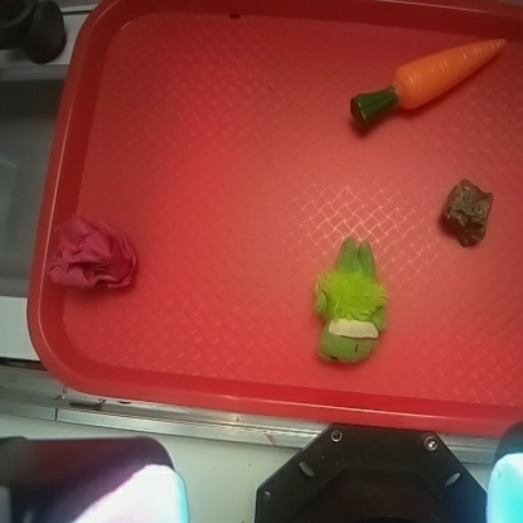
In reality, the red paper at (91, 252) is 51 mm wide.
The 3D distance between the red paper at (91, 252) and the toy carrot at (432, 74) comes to 253 mm.
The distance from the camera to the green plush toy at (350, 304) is 265 mm.
